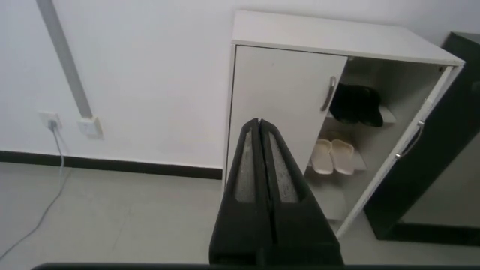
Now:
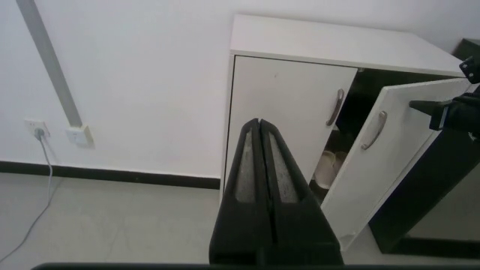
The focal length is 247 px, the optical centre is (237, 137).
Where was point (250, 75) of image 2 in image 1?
[250, 64]
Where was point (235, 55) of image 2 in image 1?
[236, 45]
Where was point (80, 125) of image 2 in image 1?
[91, 117]
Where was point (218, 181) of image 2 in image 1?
[220, 171]
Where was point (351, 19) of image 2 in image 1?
[345, 14]
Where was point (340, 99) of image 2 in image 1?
[332, 86]
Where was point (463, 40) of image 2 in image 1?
[451, 33]
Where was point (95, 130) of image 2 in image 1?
[104, 121]
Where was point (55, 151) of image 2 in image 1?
[67, 141]
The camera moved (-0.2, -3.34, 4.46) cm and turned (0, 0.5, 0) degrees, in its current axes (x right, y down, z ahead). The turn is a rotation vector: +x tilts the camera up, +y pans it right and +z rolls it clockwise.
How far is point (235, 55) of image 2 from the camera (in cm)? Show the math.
Same point in image 1: (236, 45)
Lens distortion: small
Corrected for the turn = (236, 45) rotated by (0, -0.5, 0) degrees = (234, 45)
Shift in y = 45 - 55 = -10 px
Pixels from centre = 45 - 137 = -92 px
Depth = (focal length * move down - pixels from centre * move ahead) / shift = (247 * (-3.34) - (-92) * 4.46) / (-10) = (-824.98 - (-410.32)) / (-10) = -414.66 / (-10) = 41.5 cm
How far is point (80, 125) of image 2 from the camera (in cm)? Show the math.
Same point in image 1: (91, 117)
Lens distortion: small
Corrected for the turn = (91, 117) rotated by (0, -0.5, 0) degrees = (88, 117)
Shift in x = 88 - 80 = 8 px, too small to triangulate
Depth by eye ≈ 83.3 cm
